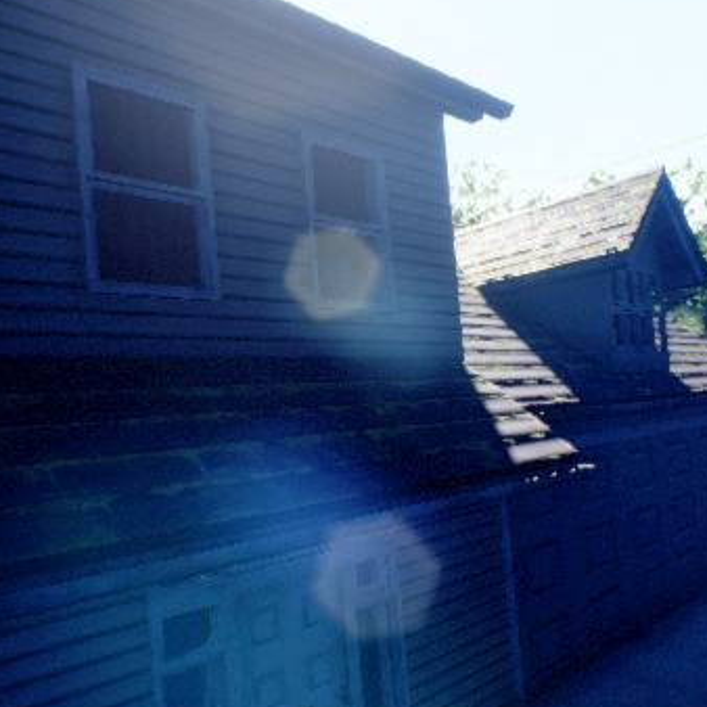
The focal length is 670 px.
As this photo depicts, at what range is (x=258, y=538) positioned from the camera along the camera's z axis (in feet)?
12.6

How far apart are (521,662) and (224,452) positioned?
5206 mm

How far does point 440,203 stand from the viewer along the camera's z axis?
24.4ft

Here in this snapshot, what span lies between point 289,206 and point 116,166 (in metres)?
1.44

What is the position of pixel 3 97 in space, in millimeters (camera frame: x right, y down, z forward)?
(-2252, -1631, 4427)

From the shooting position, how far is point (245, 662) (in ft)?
16.6

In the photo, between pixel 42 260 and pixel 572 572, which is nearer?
pixel 42 260

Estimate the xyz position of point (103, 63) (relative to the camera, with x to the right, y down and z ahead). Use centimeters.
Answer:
(-179, -205, 494)

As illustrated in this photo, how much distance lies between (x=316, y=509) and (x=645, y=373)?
835 cm

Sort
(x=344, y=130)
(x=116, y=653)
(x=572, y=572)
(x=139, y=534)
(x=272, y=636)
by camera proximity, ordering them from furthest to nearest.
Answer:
(x=572, y=572) > (x=344, y=130) > (x=272, y=636) > (x=116, y=653) > (x=139, y=534)

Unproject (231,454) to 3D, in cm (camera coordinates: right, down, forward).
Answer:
(-78, 65, 422)

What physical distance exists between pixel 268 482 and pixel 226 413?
2.42ft

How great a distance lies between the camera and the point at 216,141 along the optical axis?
5.52m

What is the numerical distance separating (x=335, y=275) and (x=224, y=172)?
1620mm

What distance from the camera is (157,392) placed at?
4.55 meters

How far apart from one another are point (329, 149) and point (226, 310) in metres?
1.99

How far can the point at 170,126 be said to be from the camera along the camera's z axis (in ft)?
18.7

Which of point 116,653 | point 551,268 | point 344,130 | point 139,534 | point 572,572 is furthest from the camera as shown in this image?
point 551,268

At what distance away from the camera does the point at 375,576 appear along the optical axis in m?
6.43

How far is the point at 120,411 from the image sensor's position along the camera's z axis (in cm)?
420

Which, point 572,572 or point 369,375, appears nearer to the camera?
point 369,375

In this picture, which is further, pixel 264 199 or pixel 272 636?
pixel 264 199

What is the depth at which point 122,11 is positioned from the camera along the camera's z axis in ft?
16.7
